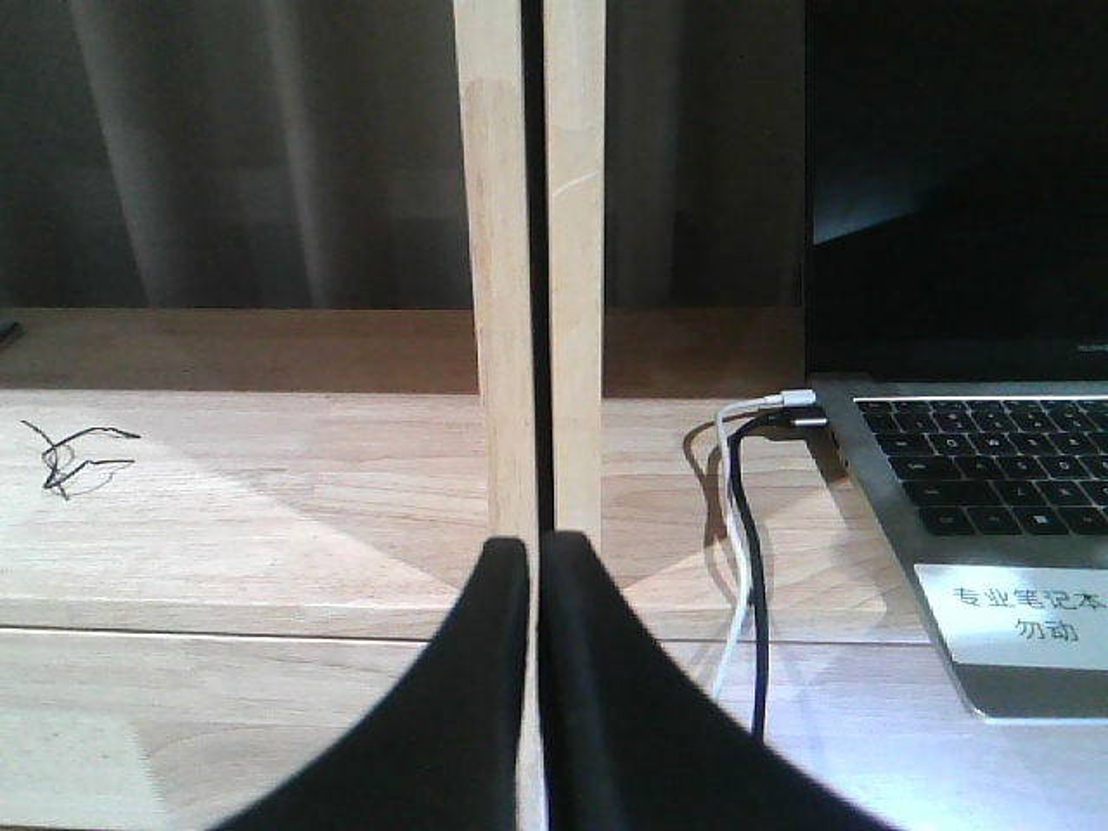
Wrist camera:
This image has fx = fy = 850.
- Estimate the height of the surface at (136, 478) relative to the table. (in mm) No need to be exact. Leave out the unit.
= 0
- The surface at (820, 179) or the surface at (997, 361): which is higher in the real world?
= surface at (820, 179)
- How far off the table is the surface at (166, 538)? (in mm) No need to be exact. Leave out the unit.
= 0
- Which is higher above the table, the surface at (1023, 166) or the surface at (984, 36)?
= surface at (984, 36)
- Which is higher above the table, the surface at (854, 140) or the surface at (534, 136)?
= surface at (534, 136)
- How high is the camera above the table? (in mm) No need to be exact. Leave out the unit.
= 231
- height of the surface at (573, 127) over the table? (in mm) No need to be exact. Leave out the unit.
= 184
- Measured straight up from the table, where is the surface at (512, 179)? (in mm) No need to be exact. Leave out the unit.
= 170
